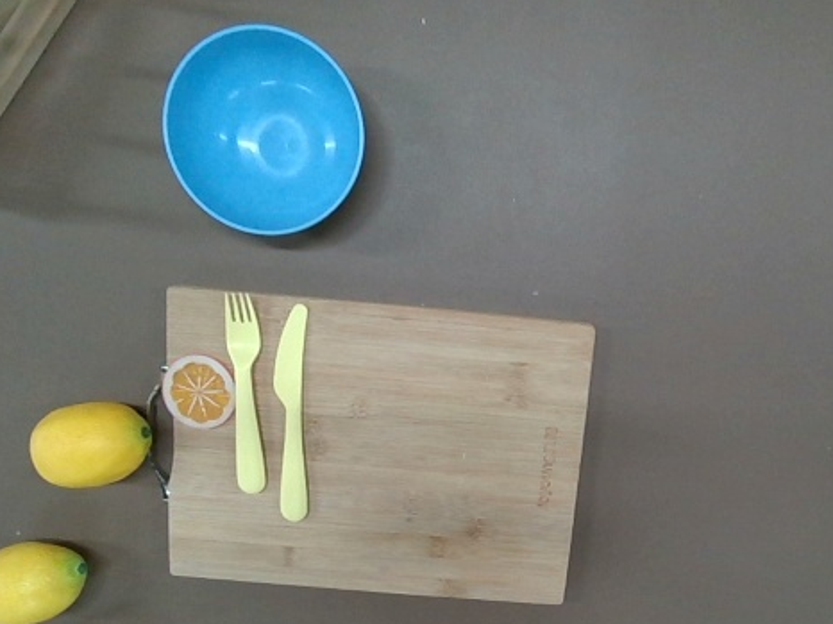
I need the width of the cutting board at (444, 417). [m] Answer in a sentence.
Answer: Side to side, the width of the cutting board at (444, 417) is about 0.323 metres.
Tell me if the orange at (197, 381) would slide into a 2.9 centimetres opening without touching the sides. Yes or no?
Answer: No
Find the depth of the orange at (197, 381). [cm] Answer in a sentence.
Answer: In camera coordinates, the orange at (197, 381) has a depth of 53.5 centimetres.
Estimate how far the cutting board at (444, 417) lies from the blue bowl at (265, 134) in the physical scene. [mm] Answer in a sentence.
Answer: The blue bowl at (265, 134) and the cutting board at (444, 417) sit about 247 millimetres from each other.
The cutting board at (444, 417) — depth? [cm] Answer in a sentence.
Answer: From the lens, the cutting board at (444, 417) is about 55.0 centimetres away.
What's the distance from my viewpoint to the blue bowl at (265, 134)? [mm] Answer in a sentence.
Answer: Measured from the camera, the blue bowl at (265, 134) is 503 millimetres away.
